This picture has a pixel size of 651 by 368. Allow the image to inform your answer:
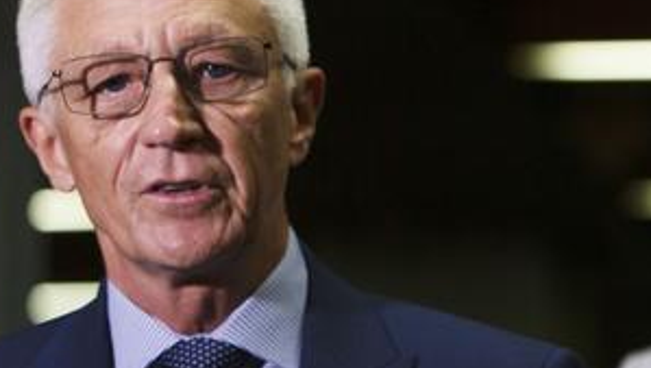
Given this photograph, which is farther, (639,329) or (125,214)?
(639,329)

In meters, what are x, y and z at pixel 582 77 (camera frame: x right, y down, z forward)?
(1.07, -0.44, 10.61)

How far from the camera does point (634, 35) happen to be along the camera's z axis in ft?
32.6

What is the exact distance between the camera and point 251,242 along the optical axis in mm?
2077

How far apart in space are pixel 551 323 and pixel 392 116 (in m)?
4.29

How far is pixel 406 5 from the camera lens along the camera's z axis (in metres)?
8.65

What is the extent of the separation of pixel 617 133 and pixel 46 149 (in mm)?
9761

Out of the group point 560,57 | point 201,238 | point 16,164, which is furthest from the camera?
point 560,57

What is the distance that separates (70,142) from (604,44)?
8.07 m

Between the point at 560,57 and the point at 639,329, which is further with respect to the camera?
the point at 639,329

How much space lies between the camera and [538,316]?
42.5 ft

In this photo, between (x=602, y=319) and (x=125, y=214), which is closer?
(x=125, y=214)

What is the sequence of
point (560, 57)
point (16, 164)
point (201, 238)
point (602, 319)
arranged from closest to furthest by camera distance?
point (201, 238) → point (16, 164) → point (560, 57) → point (602, 319)

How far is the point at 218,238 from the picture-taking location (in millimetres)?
2038

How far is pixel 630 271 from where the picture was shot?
1609cm

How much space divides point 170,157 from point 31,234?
4.00 m

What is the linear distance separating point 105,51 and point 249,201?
17 cm

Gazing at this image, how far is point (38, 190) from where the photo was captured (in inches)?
238

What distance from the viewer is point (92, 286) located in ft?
32.4

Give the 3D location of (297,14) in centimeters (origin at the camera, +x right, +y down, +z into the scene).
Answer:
(-2, -14, 216)

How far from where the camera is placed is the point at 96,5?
208 centimetres

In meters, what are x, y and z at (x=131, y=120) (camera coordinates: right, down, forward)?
(-0.15, -0.05, 2.05)

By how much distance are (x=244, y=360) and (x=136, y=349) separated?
0.31ft
